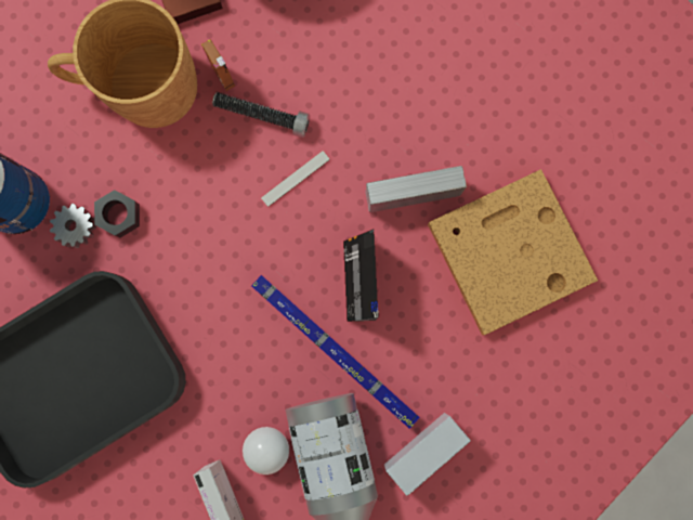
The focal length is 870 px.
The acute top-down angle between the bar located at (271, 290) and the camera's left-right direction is 42°.
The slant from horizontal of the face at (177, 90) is 89°.
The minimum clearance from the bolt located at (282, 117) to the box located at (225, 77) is 5 mm.
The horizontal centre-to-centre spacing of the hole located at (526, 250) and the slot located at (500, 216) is 40 mm.
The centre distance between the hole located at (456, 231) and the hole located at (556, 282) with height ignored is 106 mm.
